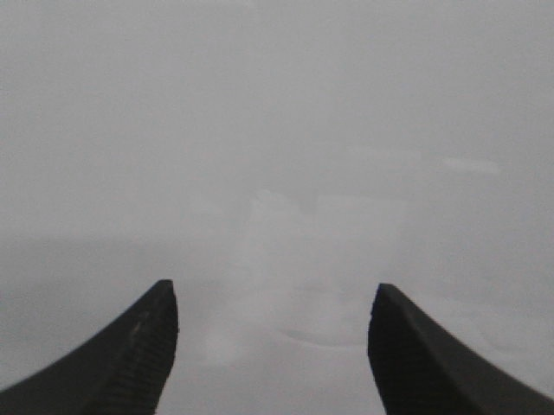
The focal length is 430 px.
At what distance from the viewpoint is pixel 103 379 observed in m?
0.068

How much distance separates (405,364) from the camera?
9.1 centimetres

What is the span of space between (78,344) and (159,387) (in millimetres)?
138

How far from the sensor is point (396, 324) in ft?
0.316

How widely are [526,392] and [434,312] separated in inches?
6.69

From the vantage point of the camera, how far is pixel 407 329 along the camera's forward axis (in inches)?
3.58

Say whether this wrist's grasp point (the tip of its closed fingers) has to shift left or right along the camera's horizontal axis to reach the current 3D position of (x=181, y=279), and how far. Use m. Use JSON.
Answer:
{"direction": "left", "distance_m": 0.048}

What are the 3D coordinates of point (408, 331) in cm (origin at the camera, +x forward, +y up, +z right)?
(9.0, -3.0, 2.7)

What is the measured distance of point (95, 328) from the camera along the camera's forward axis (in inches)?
8.35

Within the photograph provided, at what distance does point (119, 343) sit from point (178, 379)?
6.34 inches

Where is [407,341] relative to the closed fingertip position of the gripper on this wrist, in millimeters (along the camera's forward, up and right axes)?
(-26, 1, 28)

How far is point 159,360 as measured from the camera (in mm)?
95

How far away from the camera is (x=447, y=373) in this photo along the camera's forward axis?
0.074m

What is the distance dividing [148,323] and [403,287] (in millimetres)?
167

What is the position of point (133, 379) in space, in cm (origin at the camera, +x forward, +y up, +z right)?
(7.9, -3.5, -2.7)

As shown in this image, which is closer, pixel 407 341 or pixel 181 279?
pixel 407 341

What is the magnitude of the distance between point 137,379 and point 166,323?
19mm

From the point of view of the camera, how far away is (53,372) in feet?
0.235

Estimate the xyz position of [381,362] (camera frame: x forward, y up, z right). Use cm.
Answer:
(10.7, -4.3, 2.6)

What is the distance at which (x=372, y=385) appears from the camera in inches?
8.48

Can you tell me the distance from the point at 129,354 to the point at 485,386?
61 mm
